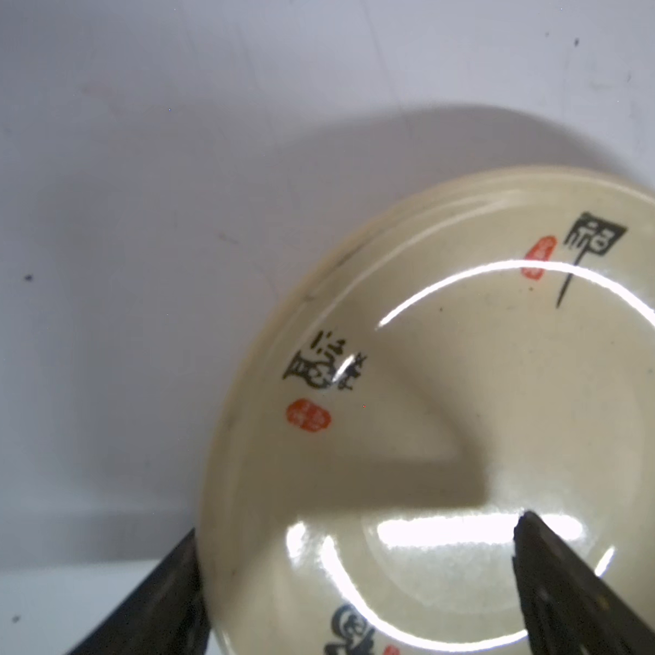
how far till the fingertips are even with the cream plate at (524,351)
A. 3.3 cm
B. 9.2 cm
C. 2.0 cm
D. 5.5 cm
C

How far laterally do the gripper fingers have to travel to be aligned with the cream plate?
A. 4.2 cm left
B. 4.2 cm right
B

What vertical jog, in the gripper frame, puts the fingertips in line with the cream plate?
A. 3.8 cm down
B. 3.8 cm up
B

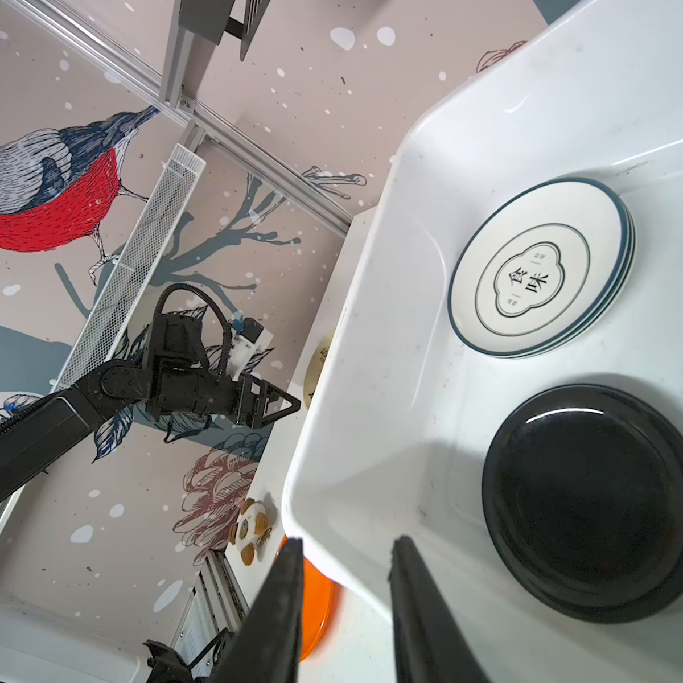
how far till the fingertips are even with the black plate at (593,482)
A. 13.8 cm
B. 6.8 cm
A

How far laterally do the gripper fingers have to travel to be aligned with the black plate?
A. 17.9 cm left
B. 17.9 cm right
B

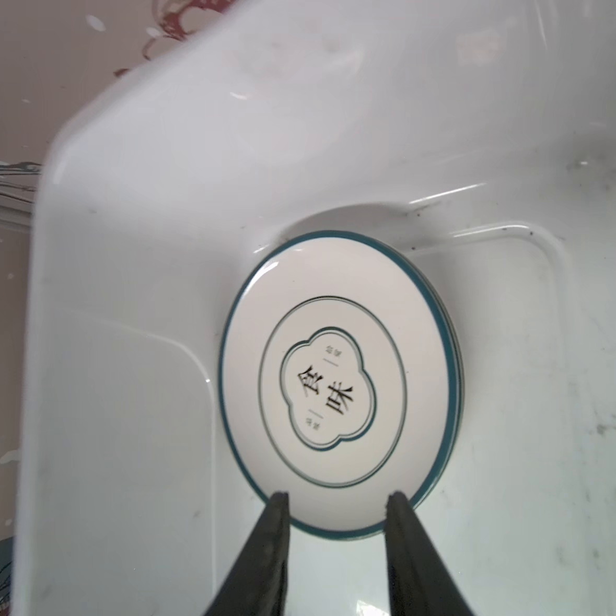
how far till the fingertips are even with the white plate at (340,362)
A. 49.7 cm
B. 13.2 cm
C. 25.6 cm
D. 96.5 cm
B

How far laterally do the gripper fingers have to travel to be aligned with the white plate?
0.5 cm right

